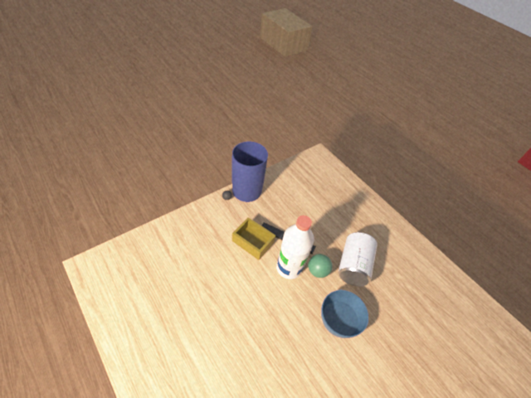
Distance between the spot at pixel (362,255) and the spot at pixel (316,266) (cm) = 10.9
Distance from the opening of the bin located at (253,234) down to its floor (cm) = 3.1
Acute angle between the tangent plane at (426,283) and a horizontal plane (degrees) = 0
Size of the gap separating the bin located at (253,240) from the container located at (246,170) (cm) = 7.4
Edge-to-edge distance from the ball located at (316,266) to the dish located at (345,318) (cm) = 4.2
